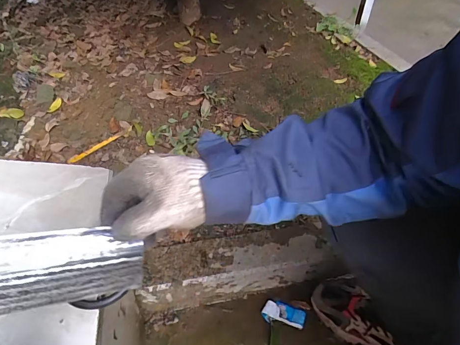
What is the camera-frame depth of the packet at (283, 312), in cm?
73.2
